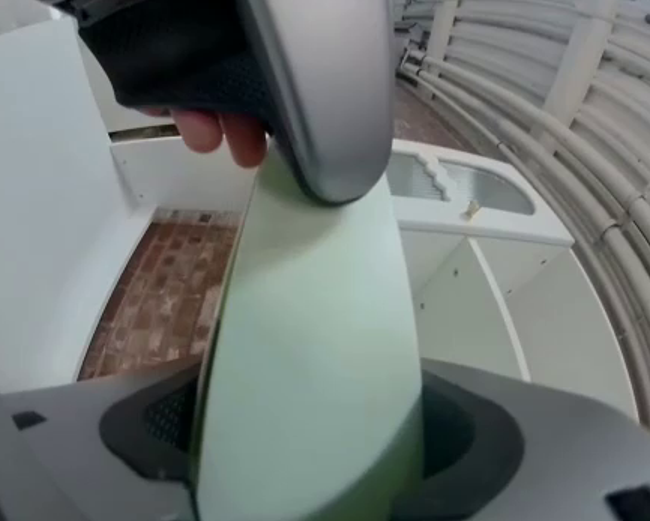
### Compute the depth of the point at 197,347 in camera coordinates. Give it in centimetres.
47.0 centimetres.

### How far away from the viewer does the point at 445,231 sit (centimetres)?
33.9 centimetres.

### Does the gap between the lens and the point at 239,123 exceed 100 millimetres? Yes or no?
No.

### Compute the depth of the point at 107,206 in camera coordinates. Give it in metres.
0.470 metres.

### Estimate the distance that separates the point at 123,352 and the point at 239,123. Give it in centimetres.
64.9 centimetres.

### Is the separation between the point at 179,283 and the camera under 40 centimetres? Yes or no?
No.

